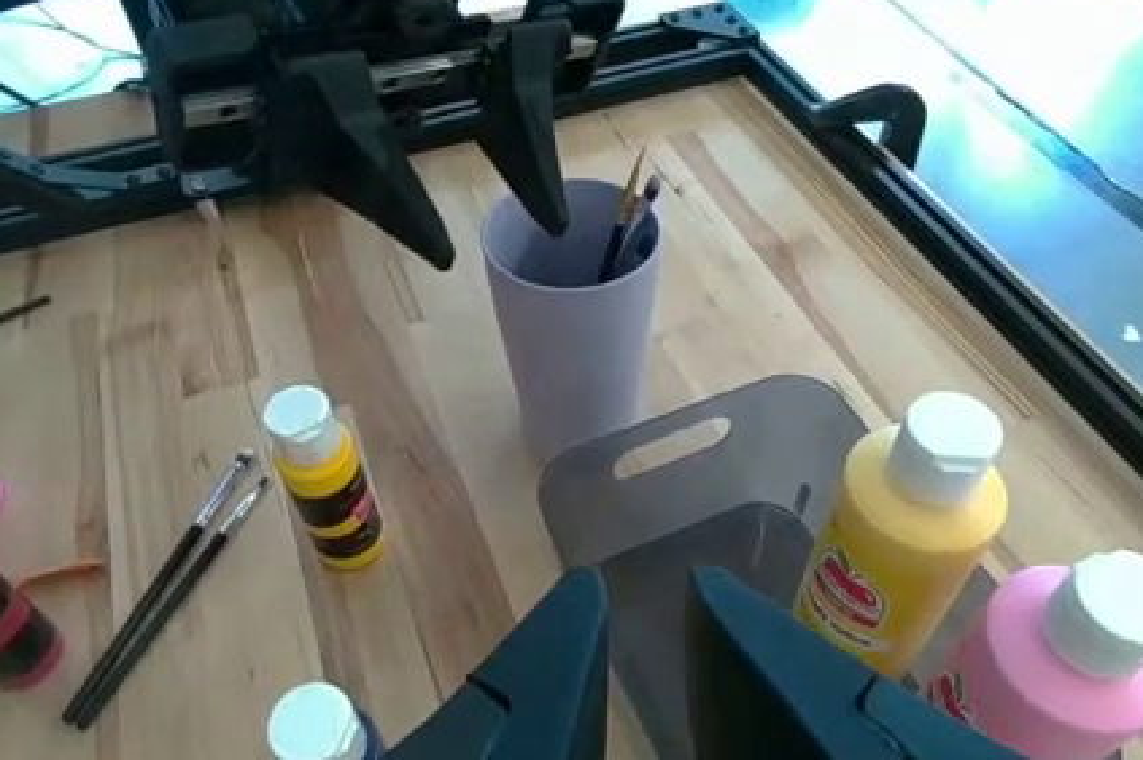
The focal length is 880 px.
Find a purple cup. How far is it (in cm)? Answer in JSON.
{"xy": [575, 303], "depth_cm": 34.3}
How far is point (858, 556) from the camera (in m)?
0.272
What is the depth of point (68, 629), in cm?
39.7
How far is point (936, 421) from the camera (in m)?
0.245
